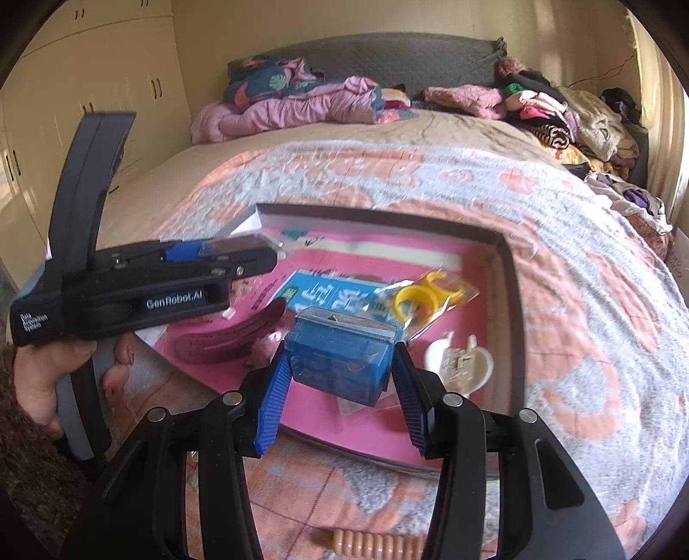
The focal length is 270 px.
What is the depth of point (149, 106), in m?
1.52
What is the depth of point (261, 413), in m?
0.07
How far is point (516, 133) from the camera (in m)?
0.79
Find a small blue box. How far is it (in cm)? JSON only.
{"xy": [340, 354], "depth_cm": 9.4}
